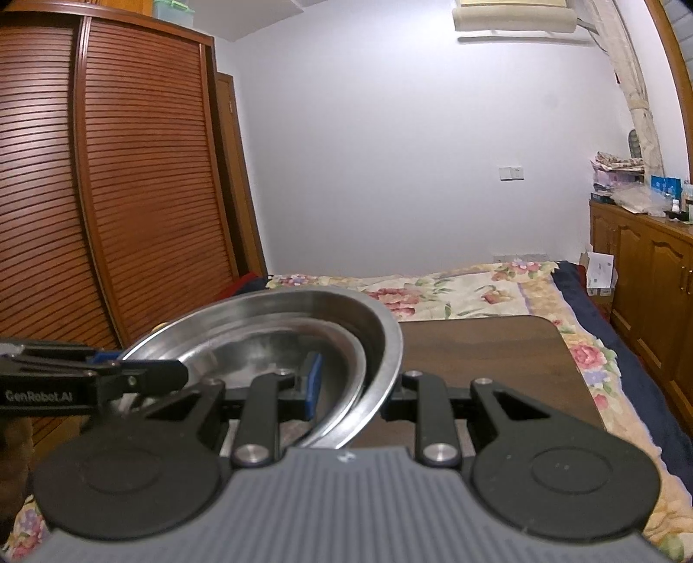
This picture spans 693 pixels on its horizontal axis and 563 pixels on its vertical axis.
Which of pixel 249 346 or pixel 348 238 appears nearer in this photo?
pixel 249 346

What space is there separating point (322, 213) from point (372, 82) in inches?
41.75

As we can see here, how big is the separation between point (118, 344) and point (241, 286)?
2.238 ft

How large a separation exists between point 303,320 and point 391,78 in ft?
7.40

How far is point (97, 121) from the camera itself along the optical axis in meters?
0.73

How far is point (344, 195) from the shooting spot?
2282 millimetres

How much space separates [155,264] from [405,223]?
1664 millimetres

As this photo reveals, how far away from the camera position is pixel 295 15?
187.6cm

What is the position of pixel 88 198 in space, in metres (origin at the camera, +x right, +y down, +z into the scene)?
(-0.827, -0.271, 0.739)

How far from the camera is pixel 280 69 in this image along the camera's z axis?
6.805 ft

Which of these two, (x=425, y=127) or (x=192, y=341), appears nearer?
(x=192, y=341)

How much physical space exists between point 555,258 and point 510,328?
2.01m

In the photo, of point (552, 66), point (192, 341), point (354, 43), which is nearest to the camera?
point (192, 341)

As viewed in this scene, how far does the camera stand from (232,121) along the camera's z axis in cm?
220.5

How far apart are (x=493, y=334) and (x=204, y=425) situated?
1.357ft

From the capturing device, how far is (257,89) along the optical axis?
7.159ft

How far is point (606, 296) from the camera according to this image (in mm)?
1467

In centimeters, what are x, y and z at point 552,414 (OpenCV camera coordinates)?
(5.0, 3.2, 6.2)

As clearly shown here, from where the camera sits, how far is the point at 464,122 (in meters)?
1.86

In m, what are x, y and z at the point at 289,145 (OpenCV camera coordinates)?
(-0.457, -1.064, 2.272)

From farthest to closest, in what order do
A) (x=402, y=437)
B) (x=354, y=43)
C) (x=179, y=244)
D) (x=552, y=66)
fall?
1. (x=354, y=43)
2. (x=552, y=66)
3. (x=179, y=244)
4. (x=402, y=437)

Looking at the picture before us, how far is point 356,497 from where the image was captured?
4.5cm

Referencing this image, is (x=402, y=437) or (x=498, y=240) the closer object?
(x=402, y=437)
